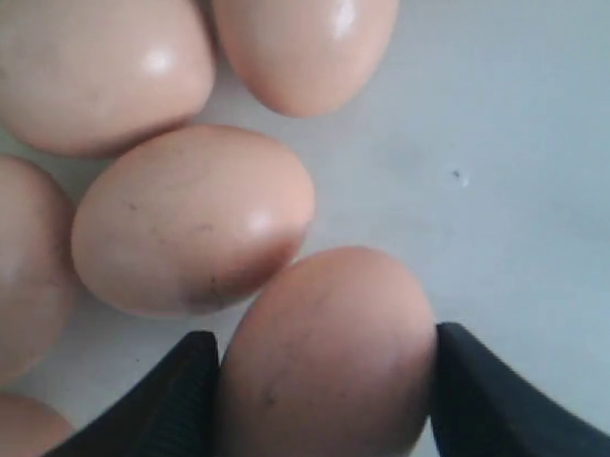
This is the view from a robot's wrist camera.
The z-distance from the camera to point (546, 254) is 14.9 cm.
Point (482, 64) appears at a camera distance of 14.7 cm.
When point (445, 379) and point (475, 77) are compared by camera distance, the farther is point (475, 77).
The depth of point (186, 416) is 9.5 cm.
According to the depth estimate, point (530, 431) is 7.6 cm from the camera.
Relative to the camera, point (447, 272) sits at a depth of 15.3 cm.
